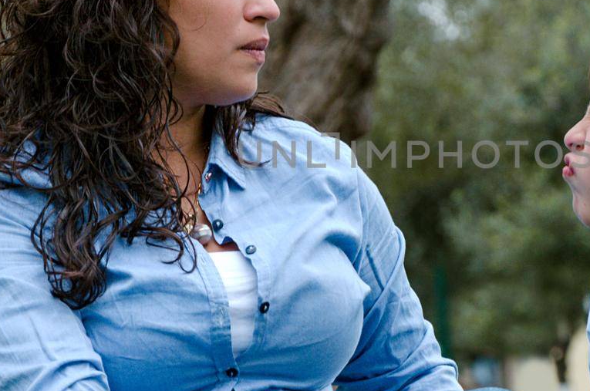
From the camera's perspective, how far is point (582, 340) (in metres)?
19.5

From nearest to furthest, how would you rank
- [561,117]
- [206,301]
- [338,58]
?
[206,301], [338,58], [561,117]

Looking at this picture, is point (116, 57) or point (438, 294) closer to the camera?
point (116, 57)

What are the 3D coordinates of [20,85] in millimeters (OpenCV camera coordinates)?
(-514, -209, 2229)

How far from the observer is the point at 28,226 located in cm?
203

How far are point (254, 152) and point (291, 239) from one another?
11.2 inches

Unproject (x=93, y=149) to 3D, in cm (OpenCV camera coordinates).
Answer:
(-36, -8, 214)

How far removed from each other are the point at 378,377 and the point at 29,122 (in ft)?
2.80

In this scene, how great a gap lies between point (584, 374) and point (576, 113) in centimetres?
961

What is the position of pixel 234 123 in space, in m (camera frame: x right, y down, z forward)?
(-0.12, -0.15, 2.38)

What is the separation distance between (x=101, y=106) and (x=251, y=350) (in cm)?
53

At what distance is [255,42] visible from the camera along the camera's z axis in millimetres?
2214

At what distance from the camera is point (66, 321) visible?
1.93 meters

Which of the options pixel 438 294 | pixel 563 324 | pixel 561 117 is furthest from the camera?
pixel 563 324

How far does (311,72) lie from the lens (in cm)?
550

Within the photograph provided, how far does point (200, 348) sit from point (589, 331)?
0.83m

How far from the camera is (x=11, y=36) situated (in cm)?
227

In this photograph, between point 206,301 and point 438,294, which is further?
point 438,294

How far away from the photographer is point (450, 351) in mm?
11214

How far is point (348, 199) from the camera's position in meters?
2.33

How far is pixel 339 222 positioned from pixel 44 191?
55 centimetres

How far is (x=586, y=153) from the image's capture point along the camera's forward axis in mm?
2195

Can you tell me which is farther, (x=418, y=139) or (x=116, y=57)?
(x=418, y=139)
